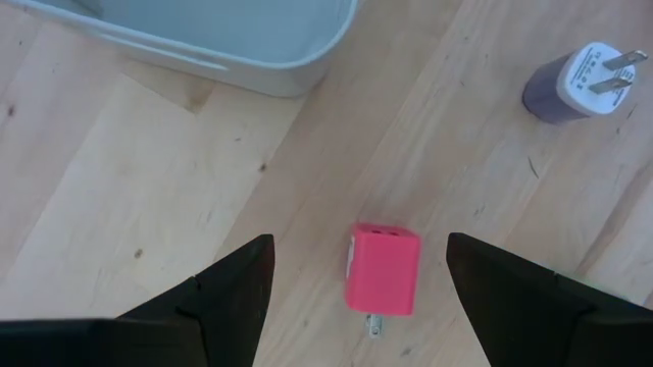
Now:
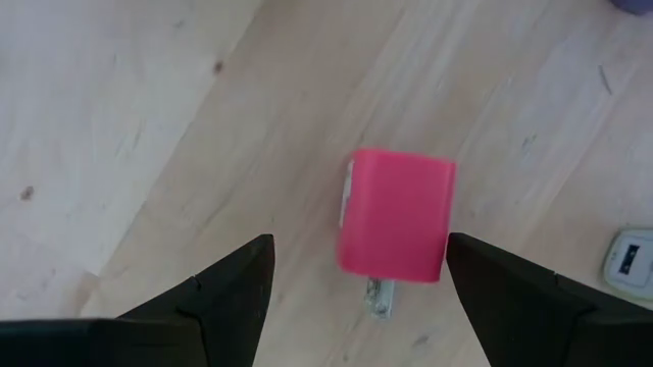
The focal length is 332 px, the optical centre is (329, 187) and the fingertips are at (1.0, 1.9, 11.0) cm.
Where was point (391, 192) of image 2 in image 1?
[378, 258]
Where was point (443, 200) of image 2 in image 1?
[412, 262]
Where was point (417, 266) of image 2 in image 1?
[397, 304]
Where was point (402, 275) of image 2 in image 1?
[388, 310]
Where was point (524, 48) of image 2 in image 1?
[474, 147]
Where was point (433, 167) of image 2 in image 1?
[404, 242]
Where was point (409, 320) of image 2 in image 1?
[396, 338]
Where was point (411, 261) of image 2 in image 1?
[393, 301]
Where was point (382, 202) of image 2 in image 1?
[372, 264]
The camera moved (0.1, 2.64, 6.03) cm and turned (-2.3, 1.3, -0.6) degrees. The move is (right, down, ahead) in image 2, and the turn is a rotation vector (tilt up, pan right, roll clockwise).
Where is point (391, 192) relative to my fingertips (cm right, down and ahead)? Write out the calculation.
Match in image 1: (378, 258)
Lens distortion: small
Corrected for the turn = (378, 258) rotated by (2.3, -1.3, 0.6) degrees = (369, 244)
Parallax in y = 244 - 192 = 52 px
Pixels from centre = 244 - 187 = 57 px
Depth = (focal length * move down - pixels from centre * move ahead) / parallax = (332 * 2.64 - 57 * 6.03) / 52 = (876.48 - 343.71) / 52 = 532.77 / 52 = 10.2 cm
Right of the camera = (x - centre x) * depth / focal length = (391 - 329) * 10.2 / 332 = 1.9 cm
Down from the camera = (y - centre y) * depth / focal length = (192 - 187) * 10.2 / 332 = 0.2 cm
Offset = (right, down, depth) - fingertips = (1.9, 0.2, 10.2) - (1.0, 1.9, 11.0) = (0.9, -1.7, -0.8) cm
Would closing now pinch that exact spot? no
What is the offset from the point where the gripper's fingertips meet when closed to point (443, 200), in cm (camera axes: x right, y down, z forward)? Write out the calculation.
Match in image 1: (412, 262)
Lens distortion: small
Corrected for the turn = (412, 262) rotated by (2.3, -1.3, 0.6) degrees = (403, 249)
Parallax in y = 249 - 200 = 49 px
Pixels from centre = 249 - 187 = 62 px
Depth = (focal length * move down - pixels from centre * move ahead) / parallax = (332 * 2.64 - 62 * 6.03) / 49 = (876.48 - 373.86) / 49 = 502.62 / 49 = 10.3 cm
Right of the camera = (x - centre x) * depth / focal length = (443 - 329) * 10.3 / 332 = 3.5 cm
Down from the camera = (y - centre y) * depth / focal length = (200 - 187) * 10.3 / 332 = 0.4 cm
Offset = (right, down, depth) - fingertips = (3.5, 0.4, 10.3) - (1.0, 1.9, 11.0) = (2.5, -1.5, -0.7) cm
Would closing now pinch that exact spot? maybe
